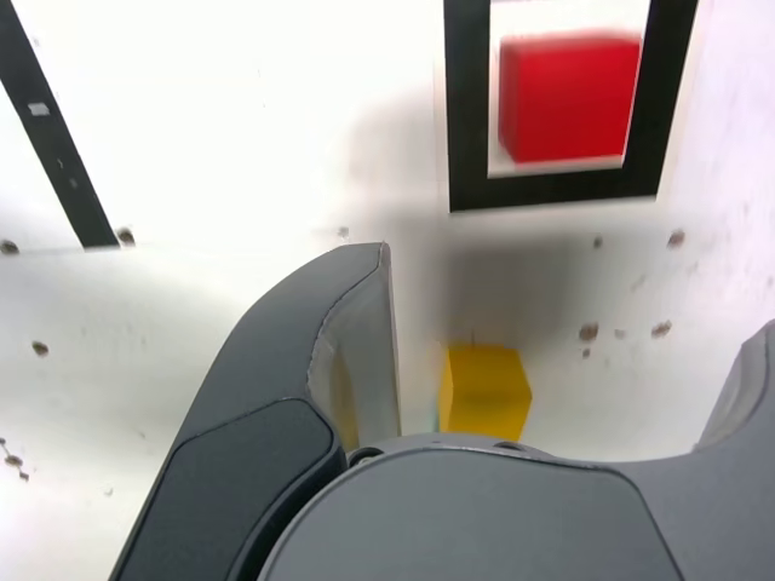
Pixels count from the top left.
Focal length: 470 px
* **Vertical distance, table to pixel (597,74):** 4.1 cm
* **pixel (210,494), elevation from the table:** 17.7 cm
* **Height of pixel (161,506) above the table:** 17.8 cm
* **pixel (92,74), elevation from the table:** 0.0 cm
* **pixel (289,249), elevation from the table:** 0.0 cm
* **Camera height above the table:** 21.6 cm
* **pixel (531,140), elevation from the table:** 4.1 cm
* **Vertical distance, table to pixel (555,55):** 4.0 cm
